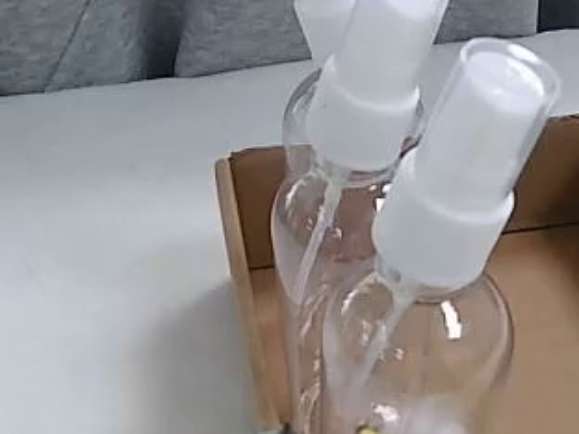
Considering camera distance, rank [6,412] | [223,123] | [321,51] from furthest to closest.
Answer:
[223,123], [6,412], [321,51]

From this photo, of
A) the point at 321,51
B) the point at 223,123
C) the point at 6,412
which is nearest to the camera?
the point at 321,51

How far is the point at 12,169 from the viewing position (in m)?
0.355

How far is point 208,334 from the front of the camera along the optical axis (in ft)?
0.925

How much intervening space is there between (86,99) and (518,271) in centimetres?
21.1

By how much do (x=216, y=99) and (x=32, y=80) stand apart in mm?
85

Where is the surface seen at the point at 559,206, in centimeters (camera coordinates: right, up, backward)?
(10.1, 0.4, -30.6)

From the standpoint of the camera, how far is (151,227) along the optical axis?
1.064ft

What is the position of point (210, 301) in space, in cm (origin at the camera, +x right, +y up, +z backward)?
(-2.7, -3.0, -29.4)

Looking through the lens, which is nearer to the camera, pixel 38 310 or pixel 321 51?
pixel 321 51

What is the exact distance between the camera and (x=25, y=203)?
33.8 centimetres

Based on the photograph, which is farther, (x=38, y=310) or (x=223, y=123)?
(x=223, y=123)

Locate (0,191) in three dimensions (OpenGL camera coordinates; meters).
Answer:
(-0.114, 0.009, -0.345)

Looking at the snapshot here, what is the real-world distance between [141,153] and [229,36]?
7.6 centimetres

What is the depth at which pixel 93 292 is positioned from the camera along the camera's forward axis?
0.300 m

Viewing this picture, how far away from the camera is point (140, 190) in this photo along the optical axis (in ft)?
1.122

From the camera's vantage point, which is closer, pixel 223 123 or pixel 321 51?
pixel 321 51

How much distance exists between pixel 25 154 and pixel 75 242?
62 millimetres

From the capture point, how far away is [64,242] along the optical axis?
32.0 centimetres

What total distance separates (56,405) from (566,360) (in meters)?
0.161

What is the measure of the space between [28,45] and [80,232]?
0.108m

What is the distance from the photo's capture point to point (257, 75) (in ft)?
1.325

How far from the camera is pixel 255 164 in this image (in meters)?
0.279
